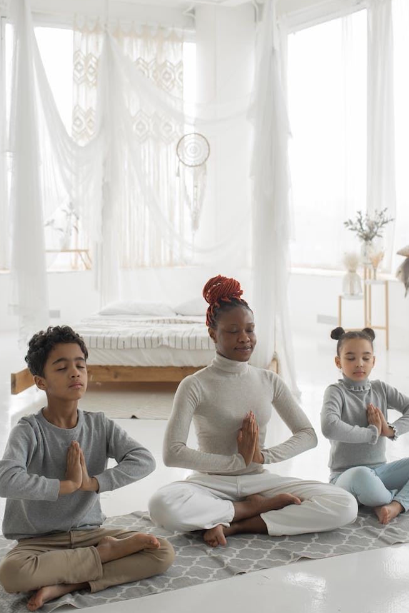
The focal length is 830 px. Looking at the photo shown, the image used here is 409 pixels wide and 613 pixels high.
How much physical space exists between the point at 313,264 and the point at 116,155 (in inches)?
114

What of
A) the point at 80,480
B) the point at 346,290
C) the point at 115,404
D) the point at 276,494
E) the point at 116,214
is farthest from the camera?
the point at 346,290

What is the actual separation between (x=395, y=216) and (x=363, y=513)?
428 centimetres

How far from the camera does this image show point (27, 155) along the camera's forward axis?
15.2 ft

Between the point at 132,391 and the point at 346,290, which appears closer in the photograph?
the point at 132,391

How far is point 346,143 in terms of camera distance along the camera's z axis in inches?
286

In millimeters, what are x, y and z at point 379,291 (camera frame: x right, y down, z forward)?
(1454, -125, 6890)

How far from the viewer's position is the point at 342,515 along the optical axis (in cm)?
267

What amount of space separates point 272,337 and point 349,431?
73.1 inches

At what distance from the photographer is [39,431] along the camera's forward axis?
2.29 metres

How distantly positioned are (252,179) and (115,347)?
4.12 feet

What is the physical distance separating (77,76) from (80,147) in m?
3.18

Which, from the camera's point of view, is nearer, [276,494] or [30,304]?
[276,494]

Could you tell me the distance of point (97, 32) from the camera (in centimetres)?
799

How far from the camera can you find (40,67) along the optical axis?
479 cm

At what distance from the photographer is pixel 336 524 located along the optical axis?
267 centimetres

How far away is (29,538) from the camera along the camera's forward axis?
7.53 ft

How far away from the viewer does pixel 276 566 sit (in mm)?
2437

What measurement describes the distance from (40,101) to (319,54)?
3617mm

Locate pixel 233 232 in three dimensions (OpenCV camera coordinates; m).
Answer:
(0.19, -0.48, 5.34)

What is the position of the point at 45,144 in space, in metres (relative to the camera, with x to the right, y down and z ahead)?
(-0.93, -0.95, 4.85)

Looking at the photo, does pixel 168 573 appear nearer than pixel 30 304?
Yes

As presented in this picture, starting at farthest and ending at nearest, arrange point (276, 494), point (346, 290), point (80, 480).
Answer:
point (346, 290), point (276, 494), point (80, 480)
